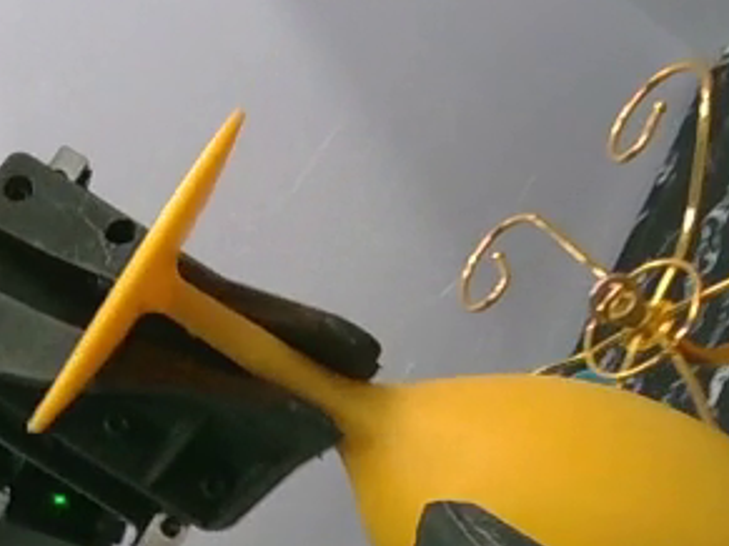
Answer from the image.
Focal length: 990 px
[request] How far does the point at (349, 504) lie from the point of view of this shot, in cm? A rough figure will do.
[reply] 96 centimeters
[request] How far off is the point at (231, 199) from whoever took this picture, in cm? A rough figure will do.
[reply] 92 centimeters
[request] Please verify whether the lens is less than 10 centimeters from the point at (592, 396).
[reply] no
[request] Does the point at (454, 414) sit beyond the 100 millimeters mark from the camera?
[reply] yes
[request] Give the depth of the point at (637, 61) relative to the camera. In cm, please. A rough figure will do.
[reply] 111 centimeters
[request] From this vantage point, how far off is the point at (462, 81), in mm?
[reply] 1024 millimeters
